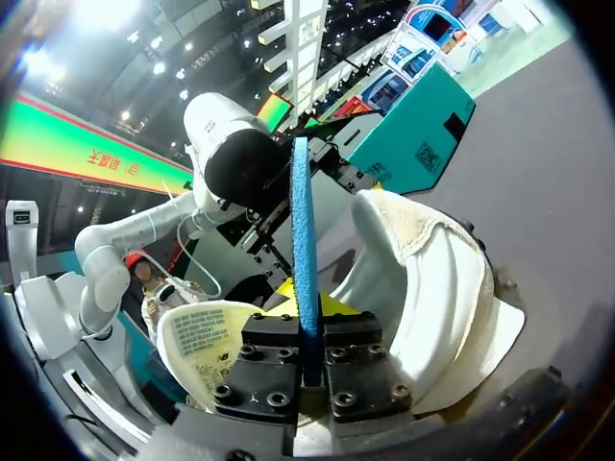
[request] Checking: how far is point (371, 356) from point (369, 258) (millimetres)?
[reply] 65
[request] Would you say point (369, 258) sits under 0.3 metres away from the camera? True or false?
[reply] True
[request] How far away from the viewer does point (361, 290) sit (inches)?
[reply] 4.8
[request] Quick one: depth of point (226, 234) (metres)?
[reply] 2.607
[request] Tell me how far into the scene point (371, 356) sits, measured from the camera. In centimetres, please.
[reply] 6.3
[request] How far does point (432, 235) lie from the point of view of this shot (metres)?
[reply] 0.079
